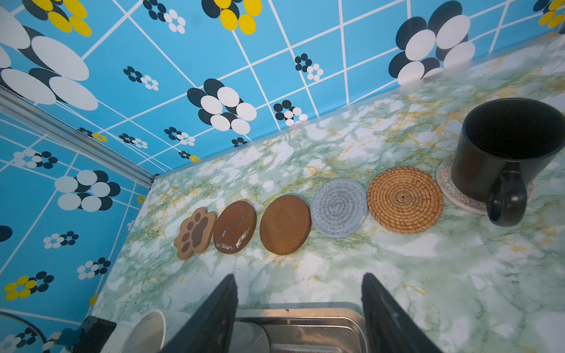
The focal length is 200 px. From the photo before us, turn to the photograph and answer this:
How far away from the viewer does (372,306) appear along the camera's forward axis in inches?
2.96

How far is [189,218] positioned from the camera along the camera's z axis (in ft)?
1.704

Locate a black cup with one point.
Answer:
(504,153)

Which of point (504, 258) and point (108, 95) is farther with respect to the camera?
point (108, 95)

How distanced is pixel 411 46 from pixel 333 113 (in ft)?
0.656

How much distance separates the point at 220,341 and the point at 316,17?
0.455 meters

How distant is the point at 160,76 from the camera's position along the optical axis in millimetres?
470

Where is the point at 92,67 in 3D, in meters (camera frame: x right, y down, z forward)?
(-0.476, -0.224, 0.456)

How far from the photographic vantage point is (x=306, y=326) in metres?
0.286

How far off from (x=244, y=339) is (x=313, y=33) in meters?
0.512

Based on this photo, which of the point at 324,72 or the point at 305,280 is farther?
the point at 324,72

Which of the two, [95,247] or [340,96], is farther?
[95,247]

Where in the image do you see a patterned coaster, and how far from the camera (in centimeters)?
[452,193], 28.8 centimeters

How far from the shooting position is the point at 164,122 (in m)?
0.578

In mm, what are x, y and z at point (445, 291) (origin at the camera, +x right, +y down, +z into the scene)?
(181, 140, 243)

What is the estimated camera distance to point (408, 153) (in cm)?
35.4

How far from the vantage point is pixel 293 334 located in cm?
28.9

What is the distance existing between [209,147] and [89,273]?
485mm

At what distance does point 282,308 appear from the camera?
0.314m
